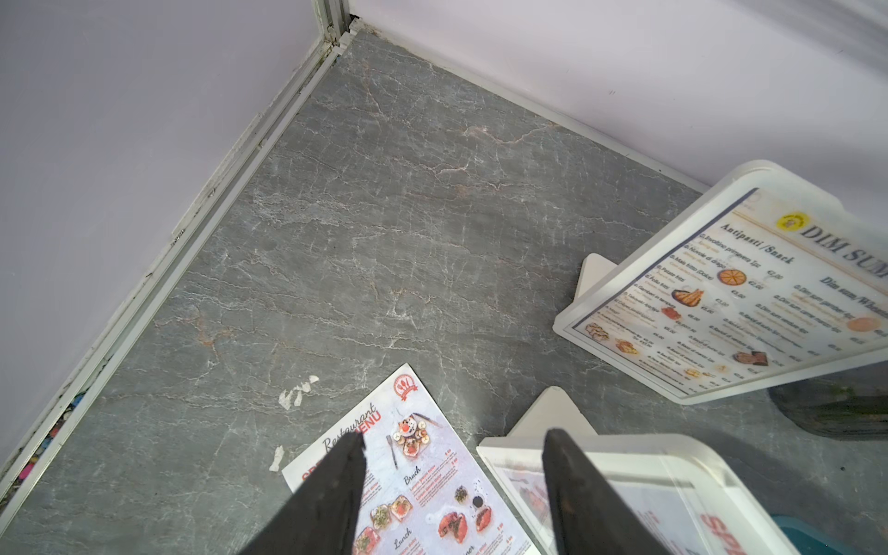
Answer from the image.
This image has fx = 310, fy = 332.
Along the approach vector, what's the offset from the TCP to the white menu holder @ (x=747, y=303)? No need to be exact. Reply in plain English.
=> Along the gripper's pointing direction, the white menu holder @ (x=747, y=303) lies ahead of the fingertips by 13 centimeters.
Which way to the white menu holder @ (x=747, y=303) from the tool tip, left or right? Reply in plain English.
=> Relative to the end effector, the white menu holder @ (x=747, y=303) falls on the right.
